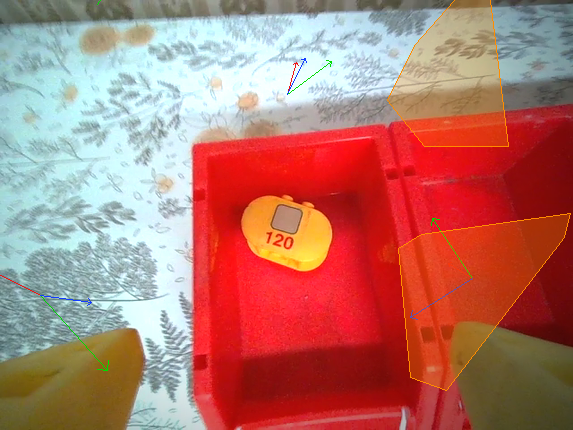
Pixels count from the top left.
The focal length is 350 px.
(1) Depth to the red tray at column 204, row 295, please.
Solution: 7.1 inches
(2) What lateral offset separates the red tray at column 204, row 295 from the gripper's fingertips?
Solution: 1.8 inches left
